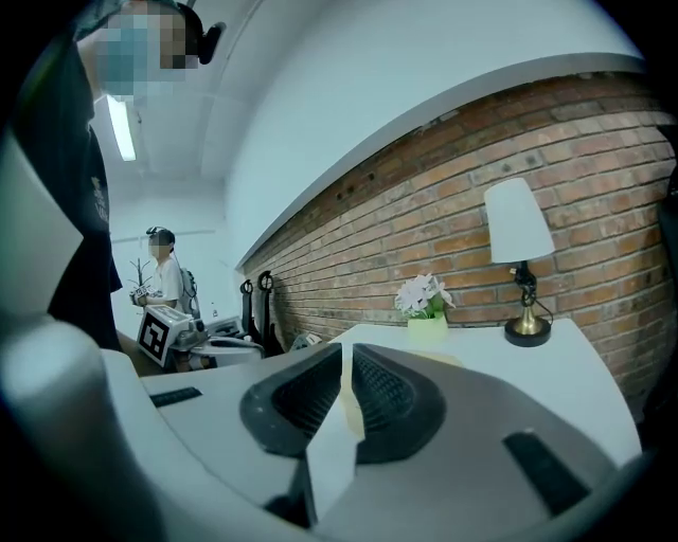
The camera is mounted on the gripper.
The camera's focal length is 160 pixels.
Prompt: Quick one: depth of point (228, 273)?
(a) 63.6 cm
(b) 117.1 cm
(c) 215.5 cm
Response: c

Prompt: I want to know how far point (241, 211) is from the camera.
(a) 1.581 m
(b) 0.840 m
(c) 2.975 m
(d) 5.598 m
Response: a

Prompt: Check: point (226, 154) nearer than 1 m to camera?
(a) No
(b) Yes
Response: a

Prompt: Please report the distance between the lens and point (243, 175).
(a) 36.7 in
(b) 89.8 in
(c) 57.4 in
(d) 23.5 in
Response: c

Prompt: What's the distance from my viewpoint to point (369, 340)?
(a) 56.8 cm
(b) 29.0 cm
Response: a

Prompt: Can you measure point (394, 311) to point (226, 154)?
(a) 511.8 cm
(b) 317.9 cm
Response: b

